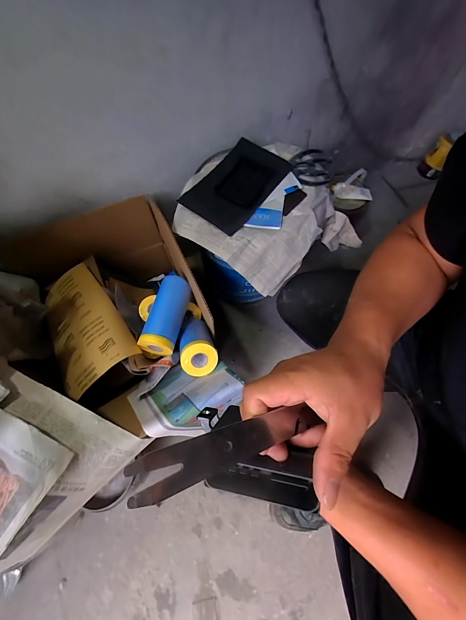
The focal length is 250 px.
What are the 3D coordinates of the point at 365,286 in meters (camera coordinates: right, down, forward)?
(0.146, -0.026, 0.276)

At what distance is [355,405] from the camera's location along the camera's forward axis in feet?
0.585

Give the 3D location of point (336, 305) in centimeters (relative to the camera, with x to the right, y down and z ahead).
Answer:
(19.9, -0.9, 48.3)

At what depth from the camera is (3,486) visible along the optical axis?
315 millimetres

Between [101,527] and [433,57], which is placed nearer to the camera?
[101,527]

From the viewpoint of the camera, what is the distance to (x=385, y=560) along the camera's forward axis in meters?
0.223

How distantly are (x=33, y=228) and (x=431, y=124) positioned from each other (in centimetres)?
136.5

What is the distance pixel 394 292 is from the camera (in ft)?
0.842

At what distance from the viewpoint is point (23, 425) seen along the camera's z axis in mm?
345

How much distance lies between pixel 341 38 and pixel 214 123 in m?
0.274

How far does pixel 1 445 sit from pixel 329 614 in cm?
74.9

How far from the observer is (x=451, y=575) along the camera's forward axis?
204 millimetres

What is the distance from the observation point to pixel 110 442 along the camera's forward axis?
392 mm

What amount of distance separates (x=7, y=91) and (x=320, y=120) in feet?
2.359

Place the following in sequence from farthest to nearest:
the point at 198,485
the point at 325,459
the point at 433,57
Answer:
the point at 433,57 → the point at 198,485 → the point at 325,459

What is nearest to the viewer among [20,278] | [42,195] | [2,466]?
[2,466]

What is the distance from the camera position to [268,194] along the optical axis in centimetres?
53.1

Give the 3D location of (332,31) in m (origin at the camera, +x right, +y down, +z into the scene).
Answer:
(0.172, -0.481, 0.432)

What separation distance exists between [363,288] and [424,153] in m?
1.280

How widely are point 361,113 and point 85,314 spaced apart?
927mm

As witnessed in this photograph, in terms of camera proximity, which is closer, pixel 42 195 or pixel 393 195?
pixel 42 195

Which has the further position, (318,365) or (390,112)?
(390,112)

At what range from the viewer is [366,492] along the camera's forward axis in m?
0.252
